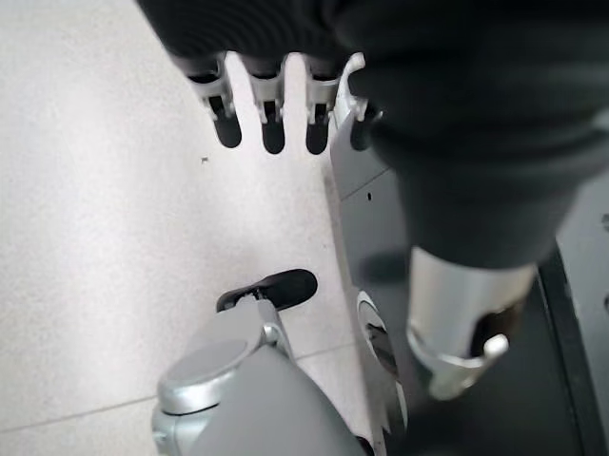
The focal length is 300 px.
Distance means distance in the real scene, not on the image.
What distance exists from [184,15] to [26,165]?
64.9cm

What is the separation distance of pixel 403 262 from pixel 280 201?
1.052ft

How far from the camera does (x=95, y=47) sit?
0.561 metres

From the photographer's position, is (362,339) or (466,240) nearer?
(466,240)

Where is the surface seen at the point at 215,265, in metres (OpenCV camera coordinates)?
(-0.178, 0.040, 0.558)

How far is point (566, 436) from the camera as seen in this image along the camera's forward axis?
0.572 ft

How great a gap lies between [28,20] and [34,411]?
700 millimetres

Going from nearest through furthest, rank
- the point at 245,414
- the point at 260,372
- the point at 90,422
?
the point at 245,414, the point at 260,372, the point at 90,422

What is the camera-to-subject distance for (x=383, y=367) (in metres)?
0.473

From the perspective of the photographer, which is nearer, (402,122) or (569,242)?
(402,122)

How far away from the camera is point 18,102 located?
525mm

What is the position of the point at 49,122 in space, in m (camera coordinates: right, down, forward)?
(-0.468, -0.219, 0.532)

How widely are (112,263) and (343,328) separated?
440mm

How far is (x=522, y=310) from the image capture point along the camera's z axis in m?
0.192

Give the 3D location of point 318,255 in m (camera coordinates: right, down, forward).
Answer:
(0.015, 0.022, 0.599)

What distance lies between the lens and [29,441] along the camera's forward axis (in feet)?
1.527

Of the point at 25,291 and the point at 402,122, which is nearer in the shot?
the point at 402,122

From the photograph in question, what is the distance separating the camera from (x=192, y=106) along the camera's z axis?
584 millimetres

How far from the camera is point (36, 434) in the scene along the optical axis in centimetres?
46.9

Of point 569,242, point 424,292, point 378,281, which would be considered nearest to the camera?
point 424,292

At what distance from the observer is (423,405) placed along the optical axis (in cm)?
35.0

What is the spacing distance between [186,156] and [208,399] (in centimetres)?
48.3

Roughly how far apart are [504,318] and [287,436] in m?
0.139
